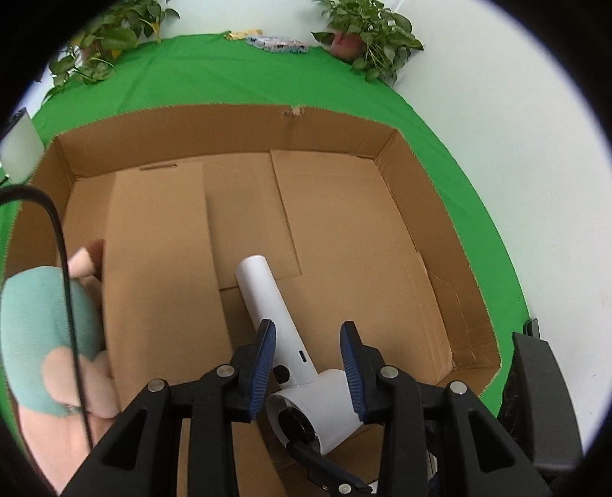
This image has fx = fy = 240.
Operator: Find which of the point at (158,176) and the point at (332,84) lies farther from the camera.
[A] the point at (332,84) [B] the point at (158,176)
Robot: A
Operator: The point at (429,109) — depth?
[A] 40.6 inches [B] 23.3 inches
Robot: B
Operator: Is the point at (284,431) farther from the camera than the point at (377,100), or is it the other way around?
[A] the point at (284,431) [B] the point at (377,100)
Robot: B
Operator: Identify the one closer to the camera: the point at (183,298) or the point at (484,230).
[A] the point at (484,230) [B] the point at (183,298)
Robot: B
